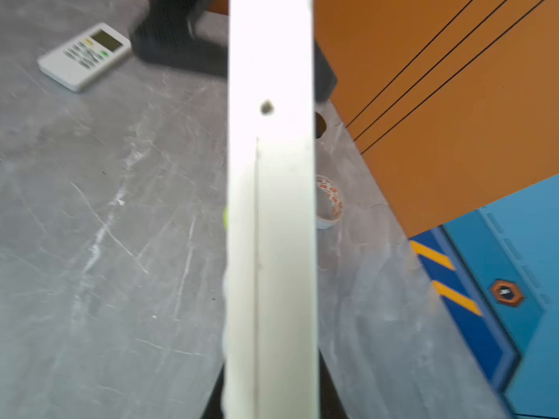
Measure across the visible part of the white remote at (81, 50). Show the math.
Actual span: about 6.3 cm
Edges: (72, 38), (99, 74)
Apparent span = sqrt((99 - 72)^2 + (74 - 38)^2) = 45 px
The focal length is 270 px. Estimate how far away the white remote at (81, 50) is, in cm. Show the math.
Distance = focal length * actual span / apparent span = 270 * 6.3 / 45 = 37.8 cm
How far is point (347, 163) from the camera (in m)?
0.593
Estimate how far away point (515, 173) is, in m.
0.422
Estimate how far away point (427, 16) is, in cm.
48.0
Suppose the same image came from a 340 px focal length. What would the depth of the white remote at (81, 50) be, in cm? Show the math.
Distance = focal length * actual span / apparent span = 340 * 6.3 / 45 = 47.6 cm
